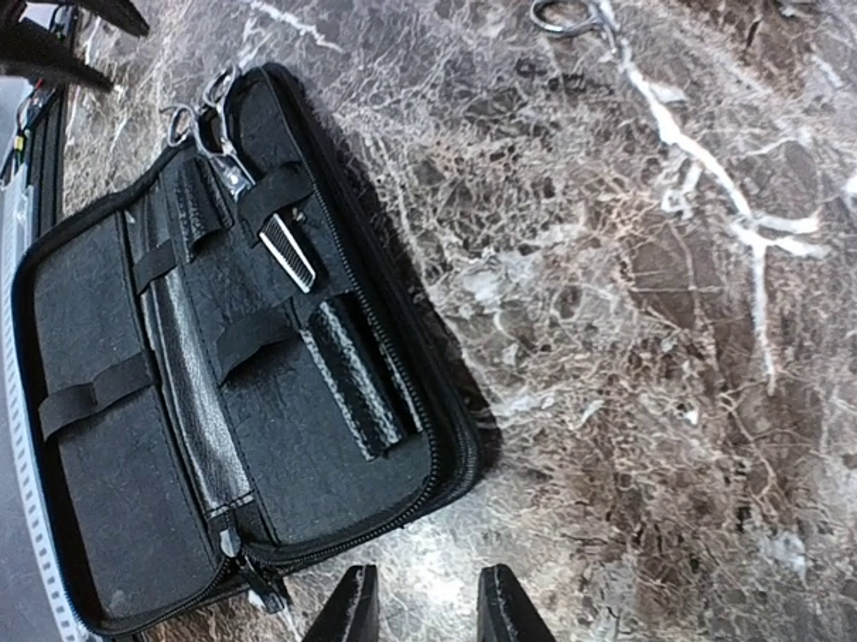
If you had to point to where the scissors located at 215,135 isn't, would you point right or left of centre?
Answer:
right
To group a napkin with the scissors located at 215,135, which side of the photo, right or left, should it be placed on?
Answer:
left
